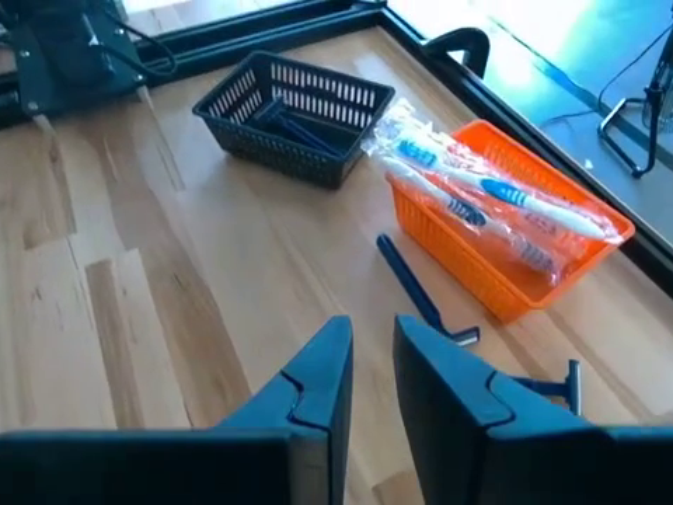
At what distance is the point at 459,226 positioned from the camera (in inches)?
14.02

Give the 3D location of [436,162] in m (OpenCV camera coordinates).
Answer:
(0.071, -0.065, 0.324)

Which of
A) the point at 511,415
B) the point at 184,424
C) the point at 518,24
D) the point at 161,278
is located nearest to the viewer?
the point at 511,415

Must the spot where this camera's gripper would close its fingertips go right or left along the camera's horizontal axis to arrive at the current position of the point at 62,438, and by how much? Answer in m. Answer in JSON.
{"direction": "left", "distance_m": 0.031}

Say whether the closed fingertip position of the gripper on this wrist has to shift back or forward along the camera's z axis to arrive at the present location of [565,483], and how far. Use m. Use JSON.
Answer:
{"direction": "back", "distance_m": 0.068}

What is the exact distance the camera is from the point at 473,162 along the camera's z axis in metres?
0.333

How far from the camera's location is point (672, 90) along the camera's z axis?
4.979 ft

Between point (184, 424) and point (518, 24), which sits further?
point (518, 24)

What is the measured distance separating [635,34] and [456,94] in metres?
2.358

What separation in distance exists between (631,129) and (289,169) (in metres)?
1.851

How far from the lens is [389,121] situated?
1.159 ft

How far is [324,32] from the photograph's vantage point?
1.881 feet

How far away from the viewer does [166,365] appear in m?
0.323

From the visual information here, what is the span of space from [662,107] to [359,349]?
1747mm

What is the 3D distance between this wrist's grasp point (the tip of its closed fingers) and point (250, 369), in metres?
0.233

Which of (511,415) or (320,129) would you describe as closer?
(511,415)

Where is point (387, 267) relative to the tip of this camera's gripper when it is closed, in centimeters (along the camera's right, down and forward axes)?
(3.2, -0.7, 26.3)

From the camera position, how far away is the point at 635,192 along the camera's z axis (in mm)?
1578

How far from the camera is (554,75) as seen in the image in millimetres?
2023

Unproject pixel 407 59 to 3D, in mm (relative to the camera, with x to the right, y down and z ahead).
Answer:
(86, -234, 550)

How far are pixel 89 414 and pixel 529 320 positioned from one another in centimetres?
32.0

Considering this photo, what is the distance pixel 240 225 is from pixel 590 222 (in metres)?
0.275

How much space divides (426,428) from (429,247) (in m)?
0.295

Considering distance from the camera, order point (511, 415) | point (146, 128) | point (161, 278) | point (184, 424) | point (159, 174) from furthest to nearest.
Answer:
point (146, 128)
point (159, 174)
point (161, 278)
point (184, 424)
point (511, 415)

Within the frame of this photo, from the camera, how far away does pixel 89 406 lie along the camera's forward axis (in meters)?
0.306

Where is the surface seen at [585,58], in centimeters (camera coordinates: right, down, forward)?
(115.7, -90.4, 209.5)

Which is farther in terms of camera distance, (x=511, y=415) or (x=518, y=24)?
(x=518, y=24)
